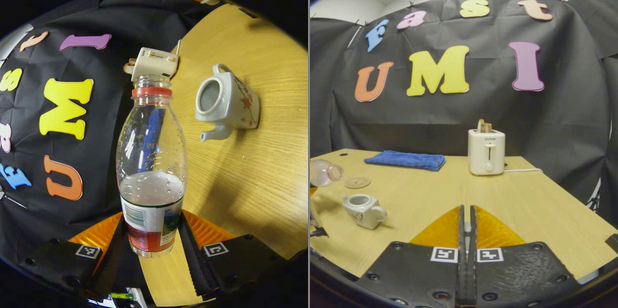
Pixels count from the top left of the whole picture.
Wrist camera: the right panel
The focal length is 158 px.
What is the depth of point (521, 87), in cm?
67.7
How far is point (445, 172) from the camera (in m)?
0.60
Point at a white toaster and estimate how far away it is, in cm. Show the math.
Location: (486, 151)
Opposite edges: (467, 151), (504, 152)
Size in pixels = √((504 - 467)² + (152 - 151)²) = 37 px
True size ≈ 13.4 cm
Depth = focal length · true size / size in pixels = 158 · 13.4 / 37 = 57.2 cm
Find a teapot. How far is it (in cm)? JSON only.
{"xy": [364, 209], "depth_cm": 20.5}
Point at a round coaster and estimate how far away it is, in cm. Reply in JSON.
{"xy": [357, 182], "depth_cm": 43.3}
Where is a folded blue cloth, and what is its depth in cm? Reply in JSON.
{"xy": [405, 159], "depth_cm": 66.7}
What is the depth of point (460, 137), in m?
0.83
